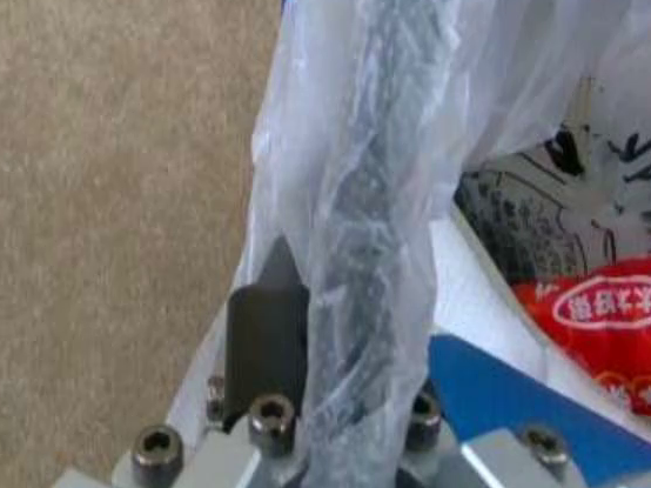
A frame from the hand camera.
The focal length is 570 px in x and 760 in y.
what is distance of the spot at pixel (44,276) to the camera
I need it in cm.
43.9 cm.
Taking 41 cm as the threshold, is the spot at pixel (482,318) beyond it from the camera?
No.
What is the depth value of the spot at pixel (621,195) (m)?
0.241 m.
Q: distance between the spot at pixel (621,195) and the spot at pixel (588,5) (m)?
0.066 m.
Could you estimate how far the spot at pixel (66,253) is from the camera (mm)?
448 mm.
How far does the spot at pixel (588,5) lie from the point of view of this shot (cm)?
20.2 cm.
